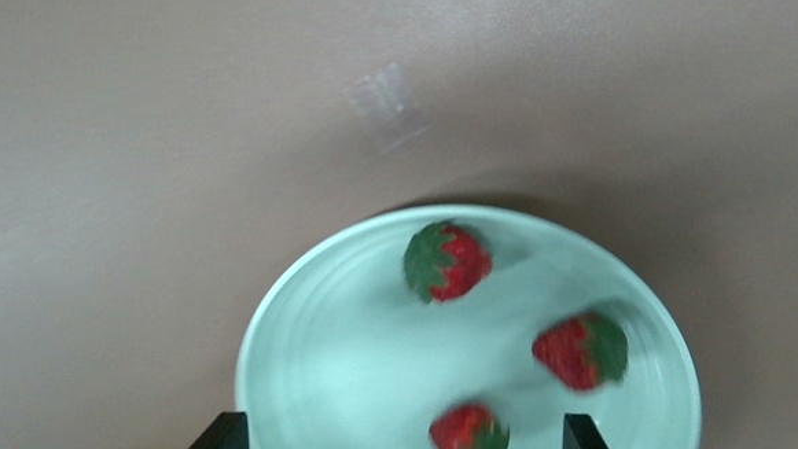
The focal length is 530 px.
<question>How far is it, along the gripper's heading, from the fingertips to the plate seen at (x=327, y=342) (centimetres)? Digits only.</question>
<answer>7.8</answer>
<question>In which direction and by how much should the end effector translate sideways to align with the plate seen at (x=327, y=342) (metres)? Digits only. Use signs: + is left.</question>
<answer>0.041</answer>
